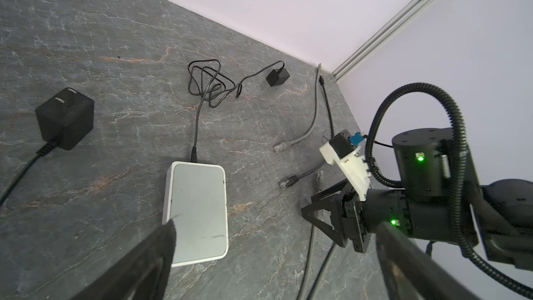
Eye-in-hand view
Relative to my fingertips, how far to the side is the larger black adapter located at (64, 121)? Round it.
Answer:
Left by 18 cm
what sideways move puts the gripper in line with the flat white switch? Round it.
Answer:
Left by 8 cm
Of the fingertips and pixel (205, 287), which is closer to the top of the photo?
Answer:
The fingertips
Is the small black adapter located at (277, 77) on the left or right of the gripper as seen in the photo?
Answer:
Right
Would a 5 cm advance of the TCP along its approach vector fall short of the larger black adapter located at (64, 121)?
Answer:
Yep
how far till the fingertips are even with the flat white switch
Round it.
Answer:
11 cm
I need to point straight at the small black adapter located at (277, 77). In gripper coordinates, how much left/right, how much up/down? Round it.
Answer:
Right by 2 cm and down by 4 cm
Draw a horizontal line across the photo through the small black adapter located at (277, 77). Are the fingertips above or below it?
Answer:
Below
